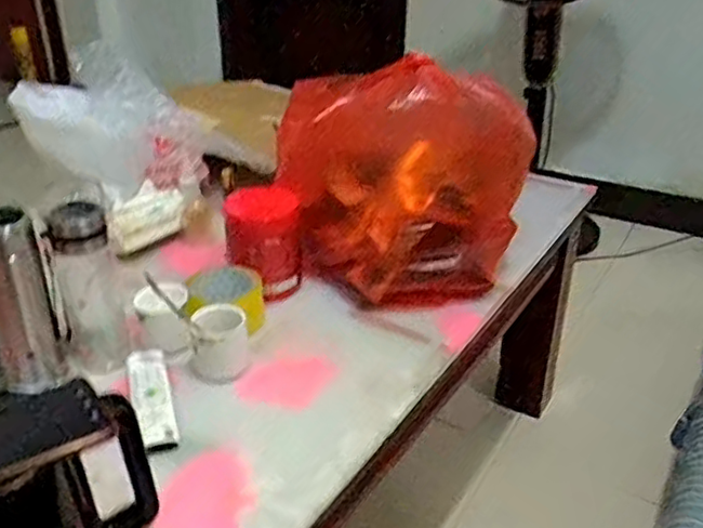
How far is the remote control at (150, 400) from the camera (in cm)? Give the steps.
Opposite edges: (142, 350), (159, 450)
Physical span across the line of sight ≈ 11.5 cm
Span in pixels = √((159 - 142)² + (450 - 350)²) = 101 px
Focal length ≈ 700 px
Depth = focal length · physical span / span in pixels = 700 · 11.5 / 101 = 79.7 cm
